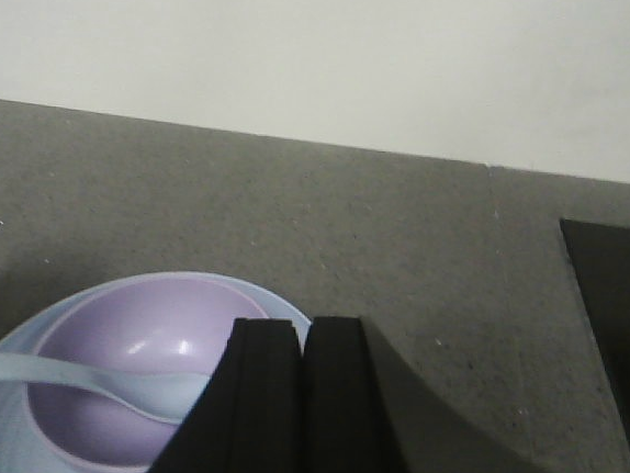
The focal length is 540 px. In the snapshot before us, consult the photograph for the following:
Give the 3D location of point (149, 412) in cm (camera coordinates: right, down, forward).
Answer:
(-9.5, 10.1, 32.0)

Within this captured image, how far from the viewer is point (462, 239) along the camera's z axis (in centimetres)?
51.2

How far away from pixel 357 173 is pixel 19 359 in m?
0.40

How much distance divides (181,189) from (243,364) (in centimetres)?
48.3

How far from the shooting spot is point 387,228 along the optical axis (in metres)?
0.52

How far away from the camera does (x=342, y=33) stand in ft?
1.89

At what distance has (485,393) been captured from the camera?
37.3 cm

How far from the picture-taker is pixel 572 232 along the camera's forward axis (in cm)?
52.1

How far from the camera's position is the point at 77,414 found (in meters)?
0.30

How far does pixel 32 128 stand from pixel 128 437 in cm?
47.5

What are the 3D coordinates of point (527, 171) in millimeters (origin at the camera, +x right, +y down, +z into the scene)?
(239, -74, 623)

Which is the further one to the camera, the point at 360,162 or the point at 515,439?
the point at 360,162

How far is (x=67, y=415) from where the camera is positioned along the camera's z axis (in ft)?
0.96

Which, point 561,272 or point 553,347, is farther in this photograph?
point 561,272

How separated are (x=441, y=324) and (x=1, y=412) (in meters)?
0.30

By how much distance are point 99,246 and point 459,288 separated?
0.31m

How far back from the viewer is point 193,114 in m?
0.67

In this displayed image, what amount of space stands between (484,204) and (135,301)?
14.38 inches

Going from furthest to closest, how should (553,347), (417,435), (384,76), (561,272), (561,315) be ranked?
(384,76) > (561,272) > (561,315) > (553,347) > (417,435)

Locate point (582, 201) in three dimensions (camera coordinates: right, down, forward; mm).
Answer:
(276, -37, 577)

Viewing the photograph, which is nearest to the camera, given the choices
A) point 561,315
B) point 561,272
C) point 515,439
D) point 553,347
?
point 515,439

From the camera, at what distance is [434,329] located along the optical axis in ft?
1.37

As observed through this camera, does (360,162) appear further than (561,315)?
Yes
